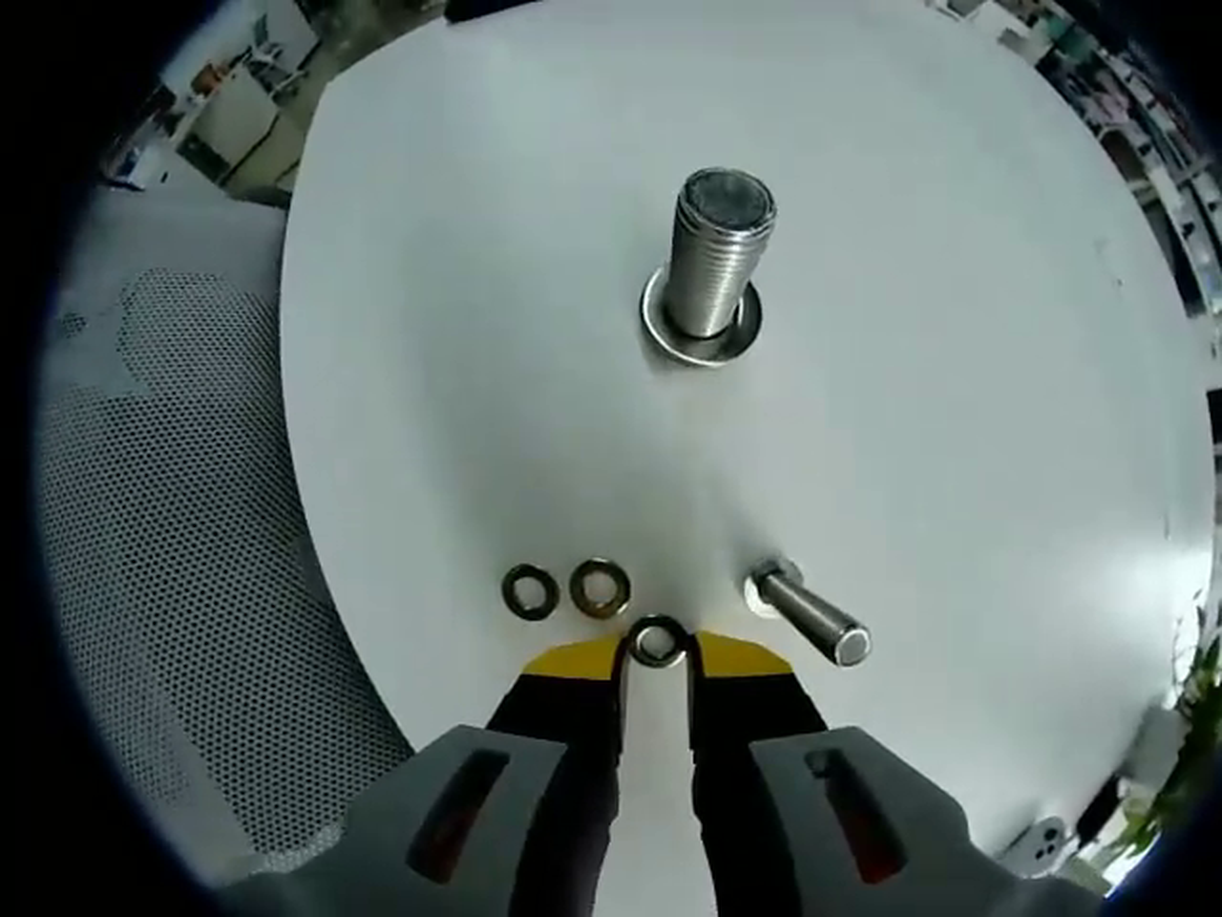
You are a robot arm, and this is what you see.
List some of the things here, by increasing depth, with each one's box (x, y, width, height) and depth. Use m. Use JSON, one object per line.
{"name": "large silver bolt", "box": [663, 168, 114, 170], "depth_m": 0.063}
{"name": "large silver bolt", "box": [745, 558, 128, 109], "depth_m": 0.104}
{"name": "silver metal washer", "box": [642, 266, 120, 101], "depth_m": 0.111}

